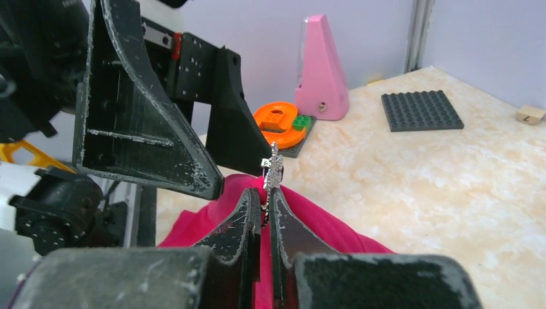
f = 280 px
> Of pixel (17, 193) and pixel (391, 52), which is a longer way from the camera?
pixel (391, 52)
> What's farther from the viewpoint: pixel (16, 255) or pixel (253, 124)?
pixel (16, 255)
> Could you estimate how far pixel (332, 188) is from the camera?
approximately 0.456 m
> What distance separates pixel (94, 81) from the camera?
approximately 0.147 m
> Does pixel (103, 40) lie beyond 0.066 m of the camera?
yes
